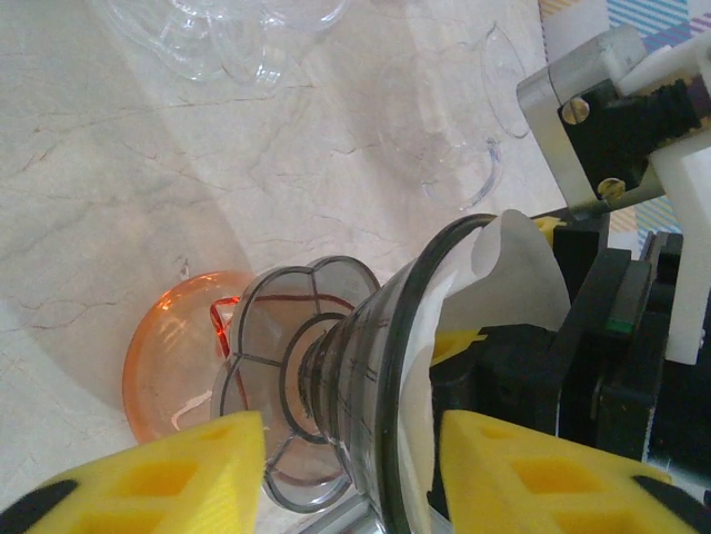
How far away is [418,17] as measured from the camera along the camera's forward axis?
1.333ft

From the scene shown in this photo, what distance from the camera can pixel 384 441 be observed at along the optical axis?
0.286ft

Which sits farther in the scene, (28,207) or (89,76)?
(89,76)

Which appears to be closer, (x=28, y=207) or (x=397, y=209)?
(x=28, y=207)

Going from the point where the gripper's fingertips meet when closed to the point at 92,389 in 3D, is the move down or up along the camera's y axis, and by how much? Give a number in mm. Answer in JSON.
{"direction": "down", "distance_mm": 19}

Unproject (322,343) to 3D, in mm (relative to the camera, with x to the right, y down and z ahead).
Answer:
(-9, 26, 150)

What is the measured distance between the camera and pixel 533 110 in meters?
0.109

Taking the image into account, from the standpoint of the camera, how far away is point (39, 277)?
0.184 m

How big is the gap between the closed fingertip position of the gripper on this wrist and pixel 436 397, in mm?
25

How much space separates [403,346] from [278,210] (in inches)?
7.85

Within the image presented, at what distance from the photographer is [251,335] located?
149 mm

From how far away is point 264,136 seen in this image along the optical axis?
27.2 centimetres

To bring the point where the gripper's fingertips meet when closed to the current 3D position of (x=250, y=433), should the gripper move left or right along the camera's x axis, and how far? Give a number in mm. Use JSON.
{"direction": "left", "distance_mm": 19}

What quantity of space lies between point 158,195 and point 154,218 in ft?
0.041

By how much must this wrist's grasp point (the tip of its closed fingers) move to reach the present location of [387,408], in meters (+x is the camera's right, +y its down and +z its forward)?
(0.007, -0.007, -0.005)

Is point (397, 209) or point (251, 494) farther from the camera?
point (397, 209)

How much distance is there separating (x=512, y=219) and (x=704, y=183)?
0.043 m

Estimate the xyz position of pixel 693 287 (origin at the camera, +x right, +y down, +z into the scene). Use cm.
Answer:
(8.6, 0.5, 10.7)

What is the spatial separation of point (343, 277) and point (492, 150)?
0.373m

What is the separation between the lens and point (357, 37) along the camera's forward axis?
342mm

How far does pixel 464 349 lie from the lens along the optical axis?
11.6 centimetres

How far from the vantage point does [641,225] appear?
0.622 meters

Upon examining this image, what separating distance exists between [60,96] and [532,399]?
0.224 meters

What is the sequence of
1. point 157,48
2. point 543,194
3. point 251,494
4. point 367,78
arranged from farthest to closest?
point 543,194, point 367,78, point 157,48, point 251,494

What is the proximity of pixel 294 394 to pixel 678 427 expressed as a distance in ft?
0.375

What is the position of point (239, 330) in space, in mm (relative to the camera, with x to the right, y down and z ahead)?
(-37, 21, 147)

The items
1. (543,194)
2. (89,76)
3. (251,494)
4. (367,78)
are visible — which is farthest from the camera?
(543,194)
